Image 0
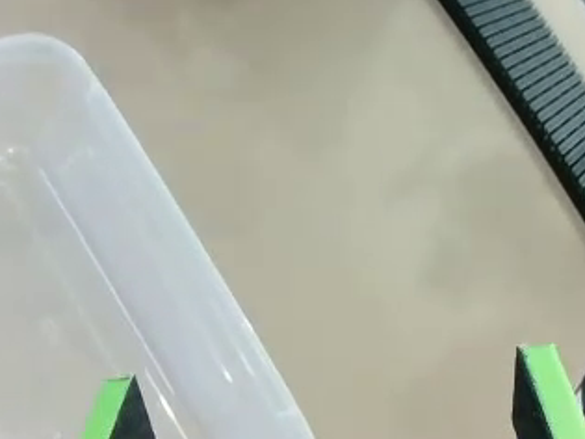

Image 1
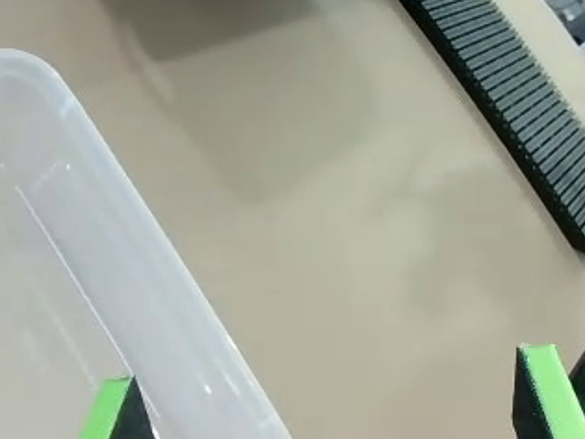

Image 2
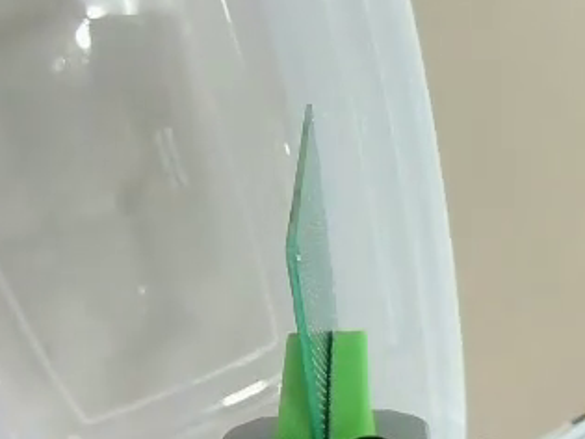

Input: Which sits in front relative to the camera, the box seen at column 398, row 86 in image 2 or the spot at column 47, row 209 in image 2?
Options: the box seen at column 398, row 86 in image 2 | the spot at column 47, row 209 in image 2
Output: the box seen at column 398, row 86 in image 2
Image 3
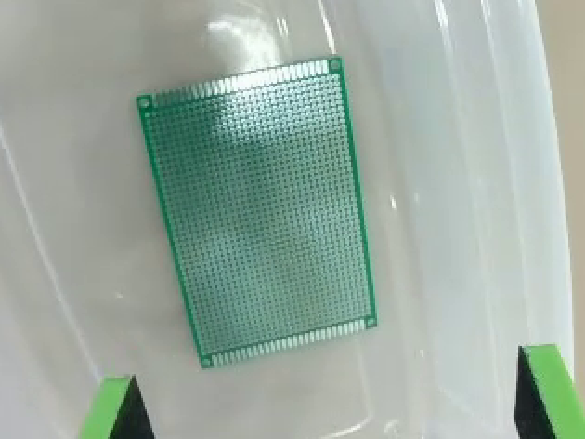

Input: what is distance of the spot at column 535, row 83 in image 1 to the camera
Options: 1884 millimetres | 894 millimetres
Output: 894 millimetres
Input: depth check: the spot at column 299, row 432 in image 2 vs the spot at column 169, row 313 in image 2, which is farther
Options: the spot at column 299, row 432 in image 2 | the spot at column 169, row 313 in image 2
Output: the spot at column 169, row 313 in image 2
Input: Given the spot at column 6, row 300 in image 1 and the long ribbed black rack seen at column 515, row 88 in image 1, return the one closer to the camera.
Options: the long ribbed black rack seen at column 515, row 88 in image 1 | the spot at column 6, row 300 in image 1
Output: the spot at column 6, row 300 in image 1
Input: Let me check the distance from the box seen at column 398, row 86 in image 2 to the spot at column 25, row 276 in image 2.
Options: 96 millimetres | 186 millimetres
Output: 186 millimetres
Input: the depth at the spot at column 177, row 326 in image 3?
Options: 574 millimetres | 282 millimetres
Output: 282 millimetres
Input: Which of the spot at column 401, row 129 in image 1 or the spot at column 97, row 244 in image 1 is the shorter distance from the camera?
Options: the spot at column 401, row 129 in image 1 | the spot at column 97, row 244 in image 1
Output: the spot at column 97, row 244 in image 1
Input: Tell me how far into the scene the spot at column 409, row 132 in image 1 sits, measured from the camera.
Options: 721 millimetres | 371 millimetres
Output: 721 millimetres
